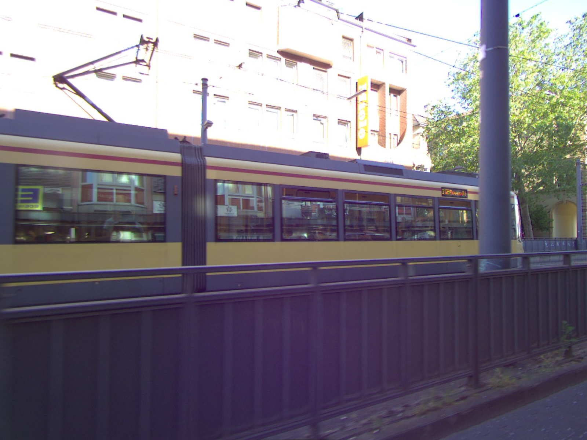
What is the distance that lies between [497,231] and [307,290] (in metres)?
6.36

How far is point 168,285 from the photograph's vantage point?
7.03 m

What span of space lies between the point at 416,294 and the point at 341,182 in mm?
3194

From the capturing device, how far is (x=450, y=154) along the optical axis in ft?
100

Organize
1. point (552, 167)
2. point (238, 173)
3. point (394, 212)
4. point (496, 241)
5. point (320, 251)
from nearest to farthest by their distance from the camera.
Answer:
point (496, 241) → point (238, 173) → point (320, 251) → point (394, 212) → point (552, 167)

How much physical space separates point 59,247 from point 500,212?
6.58 meters

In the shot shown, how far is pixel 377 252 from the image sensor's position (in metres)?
9.65

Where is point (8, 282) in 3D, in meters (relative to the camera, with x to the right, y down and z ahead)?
(-4.54, 0.95, 5.86)

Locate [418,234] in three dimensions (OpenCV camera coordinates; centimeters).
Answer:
(375, 42, 1070)

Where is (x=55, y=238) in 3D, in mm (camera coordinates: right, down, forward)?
(-3976, 301, 6145)

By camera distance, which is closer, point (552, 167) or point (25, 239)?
point (25, 239)

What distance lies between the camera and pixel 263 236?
8.36 meters

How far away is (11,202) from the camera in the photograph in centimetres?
598

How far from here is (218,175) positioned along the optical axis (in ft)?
25.2

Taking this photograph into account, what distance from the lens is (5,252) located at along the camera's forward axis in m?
5.86

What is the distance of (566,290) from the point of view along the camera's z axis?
3.37 m

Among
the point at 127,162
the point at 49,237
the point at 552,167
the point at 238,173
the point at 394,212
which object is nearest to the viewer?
the point at 49,237

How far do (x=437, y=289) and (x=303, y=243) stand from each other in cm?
369

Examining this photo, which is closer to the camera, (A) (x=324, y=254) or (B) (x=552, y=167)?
(A) (x=324, y=254)

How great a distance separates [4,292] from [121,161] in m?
2.74

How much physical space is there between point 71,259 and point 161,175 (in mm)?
2081

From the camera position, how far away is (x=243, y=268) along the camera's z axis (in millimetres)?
7786

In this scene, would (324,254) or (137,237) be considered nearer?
(137,237)
